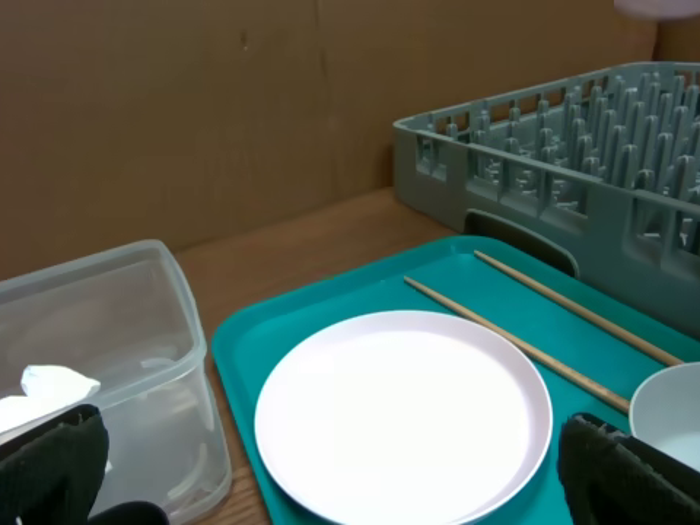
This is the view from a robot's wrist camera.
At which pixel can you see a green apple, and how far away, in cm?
green apple not visible

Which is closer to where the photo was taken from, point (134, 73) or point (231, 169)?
point (134, 73)

